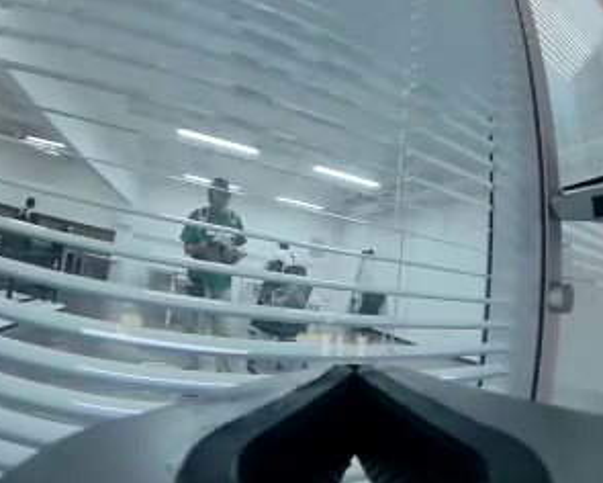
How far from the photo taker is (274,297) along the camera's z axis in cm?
19.4

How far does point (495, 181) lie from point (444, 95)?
0.10m

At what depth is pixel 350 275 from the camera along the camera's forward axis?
210 millimetres

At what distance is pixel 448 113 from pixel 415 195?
3.62 inches

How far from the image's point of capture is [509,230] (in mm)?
257

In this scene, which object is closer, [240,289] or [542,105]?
[240,289]

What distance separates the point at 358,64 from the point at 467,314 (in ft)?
0.74

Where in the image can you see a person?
[215, 246]

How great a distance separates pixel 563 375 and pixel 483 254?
0.21 metres

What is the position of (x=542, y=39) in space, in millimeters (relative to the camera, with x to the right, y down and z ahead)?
(343, -290, 307)

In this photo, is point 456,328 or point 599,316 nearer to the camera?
point 456,328

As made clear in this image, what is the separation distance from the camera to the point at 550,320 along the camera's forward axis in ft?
0.85

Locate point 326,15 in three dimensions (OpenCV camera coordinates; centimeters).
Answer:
(1.5, -18.1, 20.9)

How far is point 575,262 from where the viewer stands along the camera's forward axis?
0.29 meters

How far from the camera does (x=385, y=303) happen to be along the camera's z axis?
21.4 cm

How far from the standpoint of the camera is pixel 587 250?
29.9 cm

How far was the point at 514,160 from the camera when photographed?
10.50 inches
